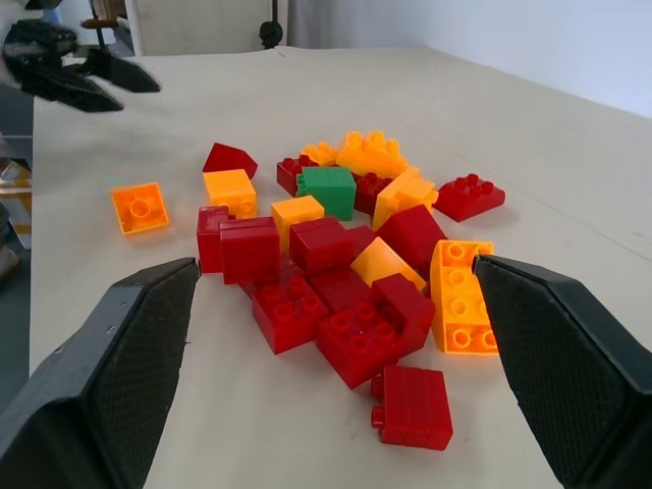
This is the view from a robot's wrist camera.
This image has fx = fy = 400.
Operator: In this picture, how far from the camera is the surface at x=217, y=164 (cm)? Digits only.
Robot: 33.5
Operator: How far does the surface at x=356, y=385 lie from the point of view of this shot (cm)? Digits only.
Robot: 19.6
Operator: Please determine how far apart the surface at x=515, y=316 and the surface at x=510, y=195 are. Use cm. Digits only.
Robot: 32.2
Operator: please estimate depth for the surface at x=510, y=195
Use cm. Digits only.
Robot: 36.8
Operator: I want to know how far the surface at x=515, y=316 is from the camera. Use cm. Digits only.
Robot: 8.2
